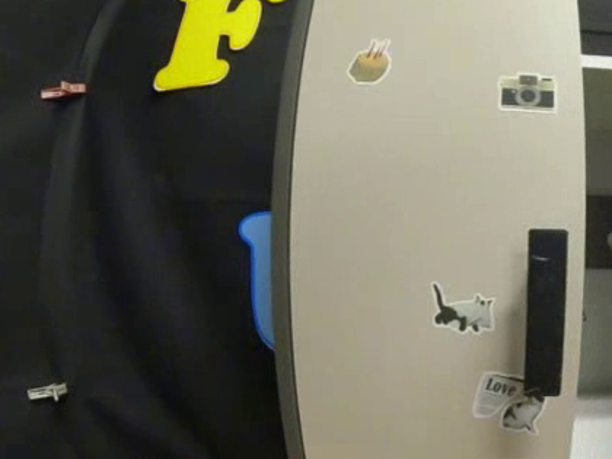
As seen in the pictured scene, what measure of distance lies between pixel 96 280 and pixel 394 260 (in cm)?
80.5

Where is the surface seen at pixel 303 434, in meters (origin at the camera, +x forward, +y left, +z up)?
(0.410, 0.015, -0.219)

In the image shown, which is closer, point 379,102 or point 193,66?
point 379,102

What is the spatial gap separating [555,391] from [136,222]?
33.60 inches

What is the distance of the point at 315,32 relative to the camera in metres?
0.415

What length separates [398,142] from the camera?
0.379m

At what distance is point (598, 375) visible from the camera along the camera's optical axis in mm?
549

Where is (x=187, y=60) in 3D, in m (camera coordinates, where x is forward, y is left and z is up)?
(0.917, 0.277, 0.394)

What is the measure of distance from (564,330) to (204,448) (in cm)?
87.1

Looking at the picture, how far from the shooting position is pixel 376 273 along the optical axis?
15.08 inches

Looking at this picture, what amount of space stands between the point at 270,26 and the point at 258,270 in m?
0.540

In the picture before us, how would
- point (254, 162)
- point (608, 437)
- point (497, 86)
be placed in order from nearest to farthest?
point (497, 86), point (608, 437), point (254, 162)

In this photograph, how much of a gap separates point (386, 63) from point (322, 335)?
277 millimetres

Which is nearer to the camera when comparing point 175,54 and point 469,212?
point 469,212

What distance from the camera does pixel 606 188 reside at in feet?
1.806

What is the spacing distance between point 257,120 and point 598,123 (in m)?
0.596

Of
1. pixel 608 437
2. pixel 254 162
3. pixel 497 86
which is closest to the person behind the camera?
pixel 497 86

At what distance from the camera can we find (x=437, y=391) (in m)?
0.363

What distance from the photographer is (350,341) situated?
15.41 inches

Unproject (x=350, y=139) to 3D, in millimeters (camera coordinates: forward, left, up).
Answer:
(395, -35, 88)

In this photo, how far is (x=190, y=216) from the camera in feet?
2.960

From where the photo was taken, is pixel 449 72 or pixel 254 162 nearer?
pixel 449 72

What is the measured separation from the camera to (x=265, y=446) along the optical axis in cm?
87.2
